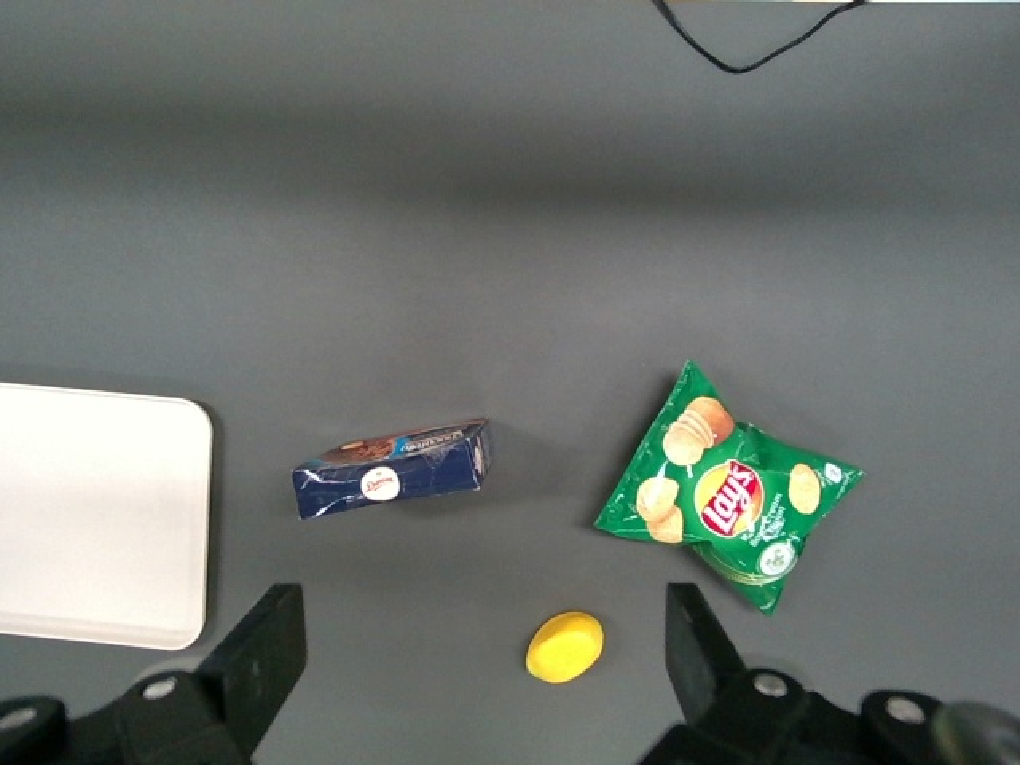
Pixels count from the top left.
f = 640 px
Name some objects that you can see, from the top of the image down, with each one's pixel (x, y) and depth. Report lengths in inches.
dark blue snack box: [427, 462]; 18.1 in
green chip bag: [746, 501]; 21.8 in
yellow lemon: [566, 646]; 23.1 in

